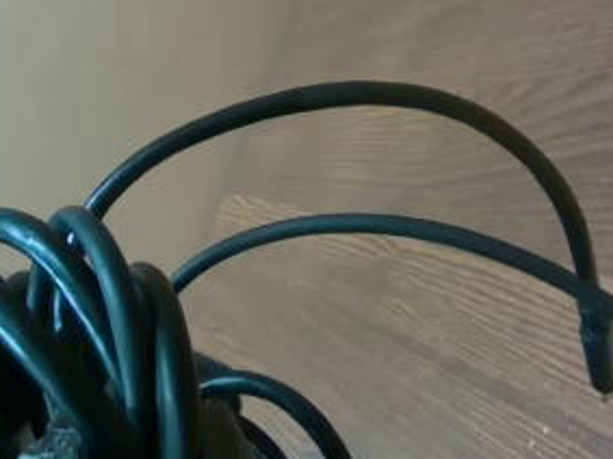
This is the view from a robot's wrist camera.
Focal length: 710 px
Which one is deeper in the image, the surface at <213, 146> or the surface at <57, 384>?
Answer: The surface at <213, 146>.
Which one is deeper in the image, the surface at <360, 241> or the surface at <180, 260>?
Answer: The surface at <180, 260>.
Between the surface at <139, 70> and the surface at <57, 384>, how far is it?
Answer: ~37.4 inches.
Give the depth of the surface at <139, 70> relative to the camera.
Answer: ~38.5 inches.
